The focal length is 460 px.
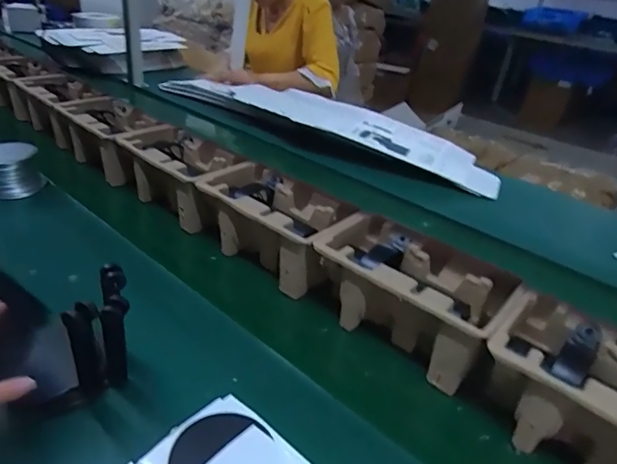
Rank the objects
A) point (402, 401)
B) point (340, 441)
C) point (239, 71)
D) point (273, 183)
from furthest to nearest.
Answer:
point (239, 71) > point (273, 183) > point (402, 401) > point (340, 441)

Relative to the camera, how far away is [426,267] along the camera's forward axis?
60.4 centimetres

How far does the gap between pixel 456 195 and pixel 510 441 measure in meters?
0.63

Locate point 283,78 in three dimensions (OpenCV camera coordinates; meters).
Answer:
(-0.080, -0.480, 1.440)

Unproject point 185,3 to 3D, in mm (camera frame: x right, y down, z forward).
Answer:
(-682, -1267, 2496)

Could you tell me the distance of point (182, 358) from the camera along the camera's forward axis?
51.7 centimetres

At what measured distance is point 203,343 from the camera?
1.767 feet

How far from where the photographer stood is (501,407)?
0.52 meters

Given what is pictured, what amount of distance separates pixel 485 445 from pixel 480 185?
68.0 cm

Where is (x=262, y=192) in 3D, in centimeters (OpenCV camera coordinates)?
(-7.3, -6.2, 71.6)

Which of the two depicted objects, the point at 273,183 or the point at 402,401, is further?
the point at 273,183

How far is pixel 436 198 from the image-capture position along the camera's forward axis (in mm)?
1039

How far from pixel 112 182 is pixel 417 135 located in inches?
30.22

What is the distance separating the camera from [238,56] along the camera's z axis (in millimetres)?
1551

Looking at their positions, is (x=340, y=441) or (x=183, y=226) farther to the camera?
(x=183, y=226)

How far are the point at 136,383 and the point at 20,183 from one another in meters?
0.49

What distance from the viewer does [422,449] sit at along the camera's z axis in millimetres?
537

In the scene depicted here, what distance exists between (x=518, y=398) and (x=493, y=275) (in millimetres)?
154

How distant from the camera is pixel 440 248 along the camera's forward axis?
62.8 cm

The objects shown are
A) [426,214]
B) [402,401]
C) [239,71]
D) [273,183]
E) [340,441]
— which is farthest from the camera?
[239,71]

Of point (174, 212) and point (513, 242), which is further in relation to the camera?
point (513, 242)

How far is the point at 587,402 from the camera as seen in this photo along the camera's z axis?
1.414ft

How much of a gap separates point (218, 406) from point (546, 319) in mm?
384
